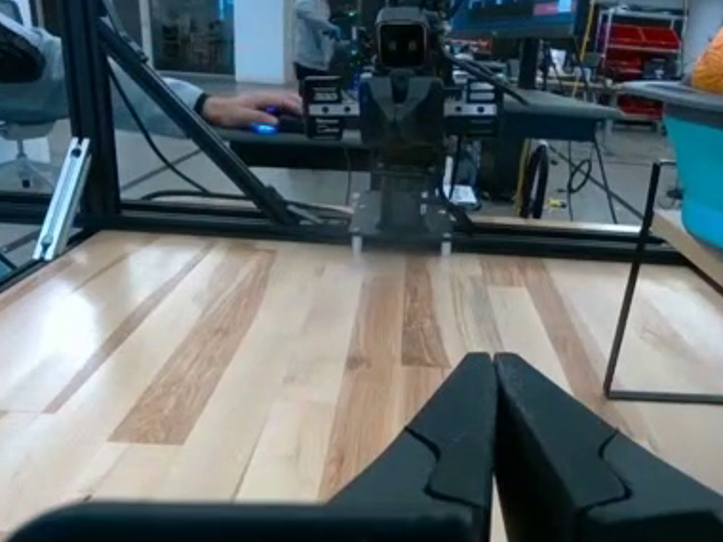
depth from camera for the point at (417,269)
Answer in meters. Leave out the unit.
0.685
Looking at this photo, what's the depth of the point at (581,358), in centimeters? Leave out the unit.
50.5
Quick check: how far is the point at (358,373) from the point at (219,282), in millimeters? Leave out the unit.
217
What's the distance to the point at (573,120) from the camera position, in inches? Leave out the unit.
44.3
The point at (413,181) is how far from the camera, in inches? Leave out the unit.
28.8
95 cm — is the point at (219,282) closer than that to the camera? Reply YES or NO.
YES
